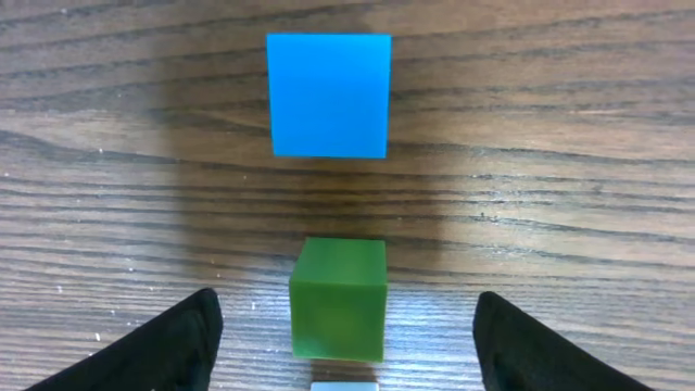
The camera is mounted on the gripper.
[request] Would the blue cube @ x=329, y=95 be farther from the viewpoint than the spot at pixel x=187, y=180?
[reply] No
[request] how far between the green cube @ x=338, y=285 and the blue cube @ x=329, y=95
In millimetres, please. Answer in a sentence.
[reply] In the real scene, the green cube @ x=338, y=285 and the blue cube @ x=329, y=95 are separated by 48 millimeters, point to point.
[request] depth of the spot at pixel x=422, y=278
In millimetres, please. Answer in a sentence.
[reply] From the look of it, the spot at pixel x=422, y=278 is 120 millimeters from the camera.
[request] How far does the green cube @ x=338, y=285 lie from the point of view of this shot in millimetres? Answer in a sentence.
[reply] The green cube @ x=338, y=285 appears at a camera distance of 92 millimeters.
[request] What's the range from the camera to the spot at pixel x=394, y=288 in millimetres? Answer in a sentence.
[reply] The spot at pixel x=394, y=288 is at a depth of 121 millimeters.
